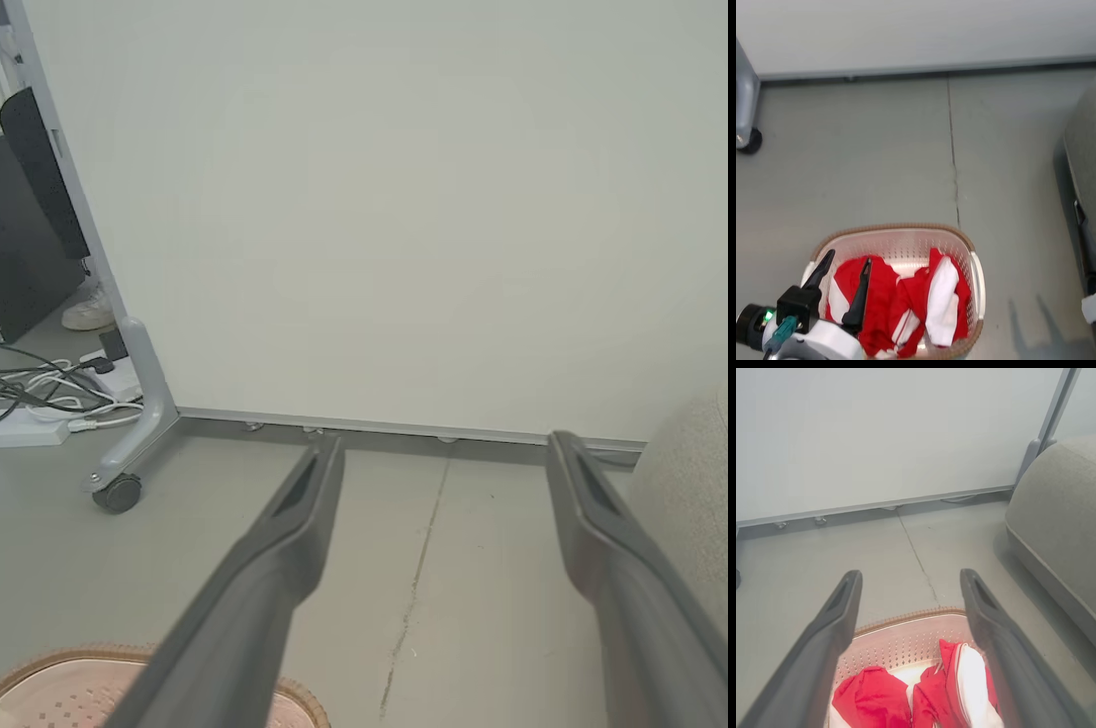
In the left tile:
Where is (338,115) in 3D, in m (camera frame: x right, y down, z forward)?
(-0.029, -0.280, 0.568)

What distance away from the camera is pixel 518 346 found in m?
0.662

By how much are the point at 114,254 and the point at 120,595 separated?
1.475ft

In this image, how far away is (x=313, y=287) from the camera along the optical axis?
27.19 inches

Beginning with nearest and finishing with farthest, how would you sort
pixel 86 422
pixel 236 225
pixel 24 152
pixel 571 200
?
pixel 571 200
pixel 236 225
pixel 86 422
pixel 24 152

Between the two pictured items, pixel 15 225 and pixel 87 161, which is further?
pixel 15 225

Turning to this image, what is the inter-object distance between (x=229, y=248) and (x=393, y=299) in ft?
0.751

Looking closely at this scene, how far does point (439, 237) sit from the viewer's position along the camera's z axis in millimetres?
611

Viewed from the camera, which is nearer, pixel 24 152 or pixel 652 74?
pixel 652 74

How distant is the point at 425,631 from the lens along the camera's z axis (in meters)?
0.552

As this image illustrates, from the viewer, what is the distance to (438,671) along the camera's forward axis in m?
0.512

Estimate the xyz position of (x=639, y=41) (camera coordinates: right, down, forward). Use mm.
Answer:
(271, -322, 455)

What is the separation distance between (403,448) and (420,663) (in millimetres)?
357

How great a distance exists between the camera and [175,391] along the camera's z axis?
0.858m

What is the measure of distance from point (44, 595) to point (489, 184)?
737 mm

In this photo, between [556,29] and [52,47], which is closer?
[556,29]

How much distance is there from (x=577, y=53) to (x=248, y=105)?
0.364 m

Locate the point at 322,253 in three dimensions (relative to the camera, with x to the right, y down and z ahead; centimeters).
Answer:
(-5.4, -14.4, 66.3)

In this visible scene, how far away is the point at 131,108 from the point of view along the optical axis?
62.6 cm

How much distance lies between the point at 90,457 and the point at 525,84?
2.863ft

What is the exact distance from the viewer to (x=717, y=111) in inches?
18.25

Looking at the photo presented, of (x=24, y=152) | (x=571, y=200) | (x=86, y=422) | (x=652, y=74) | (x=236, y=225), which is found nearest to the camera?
(x=652, y=74)

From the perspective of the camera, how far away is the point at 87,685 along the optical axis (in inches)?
17.06
